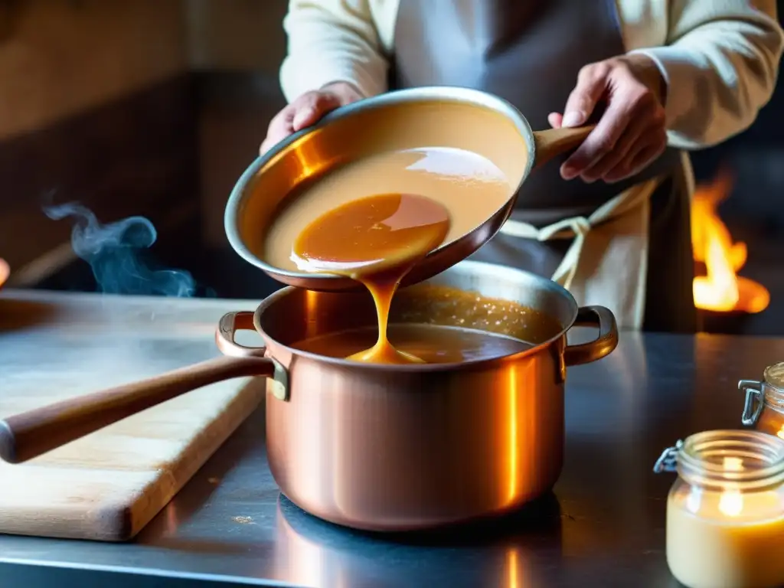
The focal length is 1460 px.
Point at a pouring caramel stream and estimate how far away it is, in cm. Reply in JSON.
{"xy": [374, 252], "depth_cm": 105.5}
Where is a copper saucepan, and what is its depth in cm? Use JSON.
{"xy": [384, 136], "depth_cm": 117.8}
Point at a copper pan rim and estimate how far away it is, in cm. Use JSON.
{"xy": [427, 366], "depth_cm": 93.0}
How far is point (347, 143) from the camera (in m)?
1.185
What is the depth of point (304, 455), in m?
0.974
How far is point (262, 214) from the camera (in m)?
1.135
